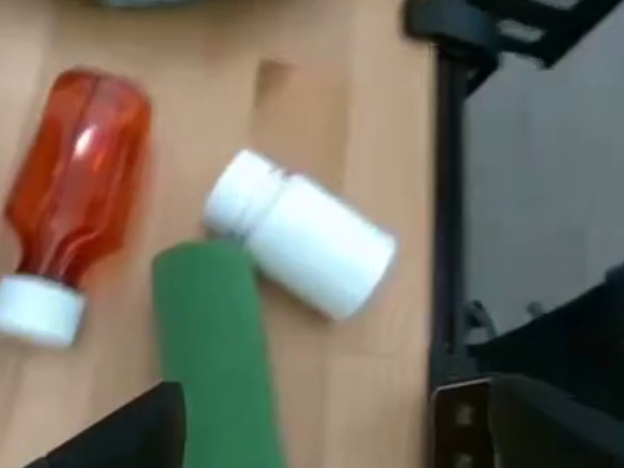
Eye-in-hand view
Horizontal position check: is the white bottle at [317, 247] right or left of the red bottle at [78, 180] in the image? Right
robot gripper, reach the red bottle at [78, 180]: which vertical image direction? Up
